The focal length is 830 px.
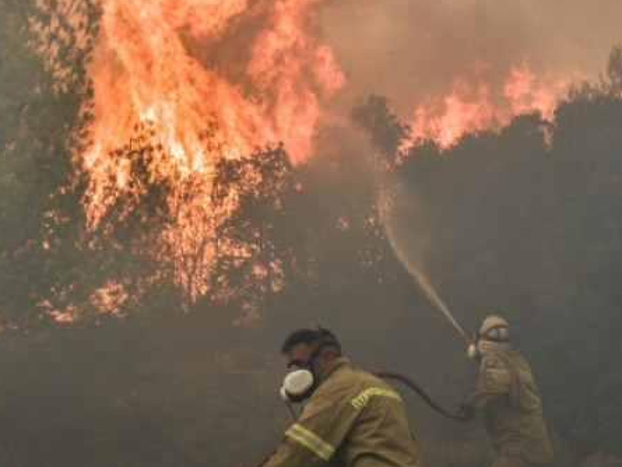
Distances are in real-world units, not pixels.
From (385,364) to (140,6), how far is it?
1295 cm

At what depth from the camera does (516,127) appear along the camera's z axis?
25035 mm

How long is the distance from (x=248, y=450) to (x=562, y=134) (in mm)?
14075

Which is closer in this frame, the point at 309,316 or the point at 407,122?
the point at 309,316

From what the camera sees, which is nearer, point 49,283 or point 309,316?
point 49,283

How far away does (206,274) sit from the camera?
74.4 feet

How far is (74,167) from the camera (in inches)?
678

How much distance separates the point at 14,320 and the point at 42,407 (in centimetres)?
198

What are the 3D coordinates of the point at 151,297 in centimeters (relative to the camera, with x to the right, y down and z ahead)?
(-339, 138, 1814)

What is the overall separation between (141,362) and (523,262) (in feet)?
32.3

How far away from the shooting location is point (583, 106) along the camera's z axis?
2549 centimetres

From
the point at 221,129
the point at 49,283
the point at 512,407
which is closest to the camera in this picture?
the point at 512,407

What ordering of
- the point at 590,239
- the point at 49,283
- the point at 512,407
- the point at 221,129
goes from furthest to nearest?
1. the point at 221,129
2. the point at 590,239
3. the point at 49,283
4. the point at 512,407

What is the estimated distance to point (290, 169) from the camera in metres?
24.0

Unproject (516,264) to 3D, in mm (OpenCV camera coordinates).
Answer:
(5311, 809, 21122)

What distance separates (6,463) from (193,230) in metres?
8.61

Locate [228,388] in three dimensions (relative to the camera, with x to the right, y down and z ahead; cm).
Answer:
(-189, 359, 1934)

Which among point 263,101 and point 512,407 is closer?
point 512,407

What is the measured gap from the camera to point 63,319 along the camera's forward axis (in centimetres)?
1808

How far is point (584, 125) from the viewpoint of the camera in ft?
80.9

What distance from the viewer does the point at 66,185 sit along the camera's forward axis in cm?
1698

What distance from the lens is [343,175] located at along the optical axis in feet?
82.7

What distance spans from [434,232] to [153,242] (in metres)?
8.10
